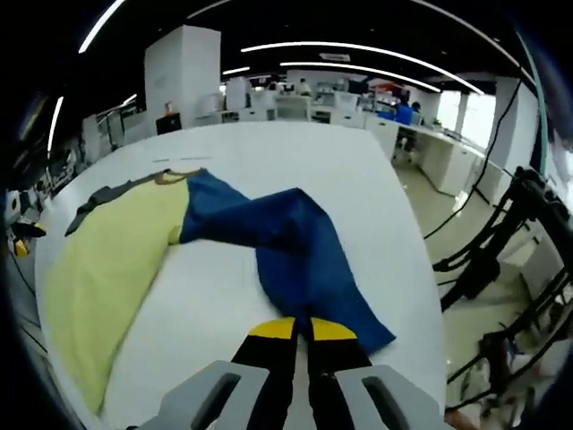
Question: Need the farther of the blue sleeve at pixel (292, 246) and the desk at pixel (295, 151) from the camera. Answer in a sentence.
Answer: Between the blue sleeve at pixel (292, 246) and the desk at pixel (295, 151), the object deeper in the scene is the desk.

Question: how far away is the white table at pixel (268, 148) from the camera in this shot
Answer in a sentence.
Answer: As far as I can tell, the white table at pixel (268, 148) is 46.7 centimeters from the camera.

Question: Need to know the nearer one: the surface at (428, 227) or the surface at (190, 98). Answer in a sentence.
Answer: Looking at the surface at (428, 227) and the surface at (190, 98), what sits nearer the lens is the surface at (428, 227).

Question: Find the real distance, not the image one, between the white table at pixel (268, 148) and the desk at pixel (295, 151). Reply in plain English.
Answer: Straight-line distance, the white table at pixel (268, 148) to the desk at pixel (295, 151): 8.2 centimeters.

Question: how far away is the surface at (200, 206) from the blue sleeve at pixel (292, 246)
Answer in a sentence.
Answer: The estimated distance from the surface at (200, 206) to the blue sleeve at pixel (292, 246) is 14.4 centimeters.

